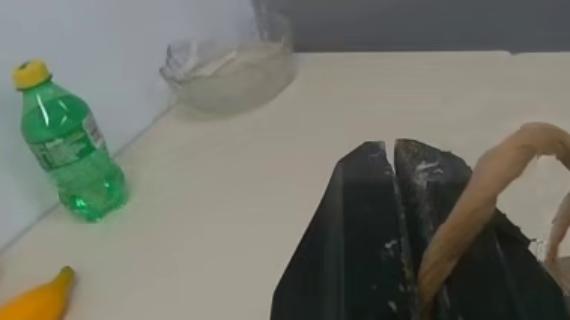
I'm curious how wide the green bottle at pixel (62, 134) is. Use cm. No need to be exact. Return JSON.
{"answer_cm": 6}
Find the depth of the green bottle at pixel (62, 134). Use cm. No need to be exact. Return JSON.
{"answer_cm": 54}
